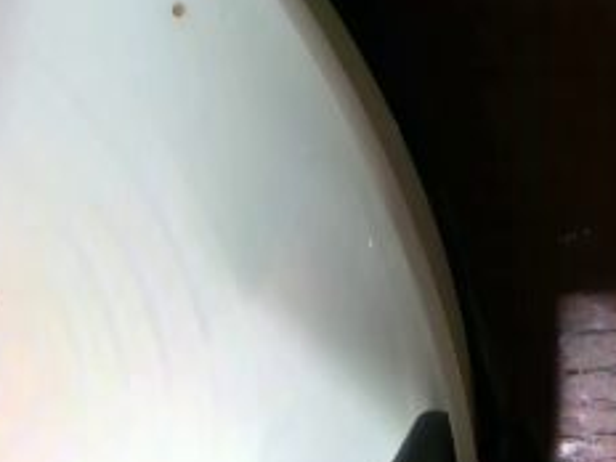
How much distance lies between the surface at (481, 274) and the surface at (566, 176), point to point?
Answer:
Around 1.7 cm.
What's the camera depth reading for the surface at (195, 83)?
Answer:
Around 9.9 cm.
The surface at (73, 224) is how far from the camera?
Answer:
Around 11.6 cm.
Between the surface at (67, 418) and the surface at (232, 266), what's closest to the camera?
Answer:
The surface at (232, 266).
Range to the surface at (142, 293)?
Answer:
Around 11.5 cm.
Range to the surface at (481, 274)?
Answer:
Around 10.7 cm.
Is the gap between the camera and the surface at (566, 176) smaller than 7 cm?
Answer:
No.
How far from the surface at (73, 224) is the surface at (67, 418)?
Answer:
Around 3.0 cm.
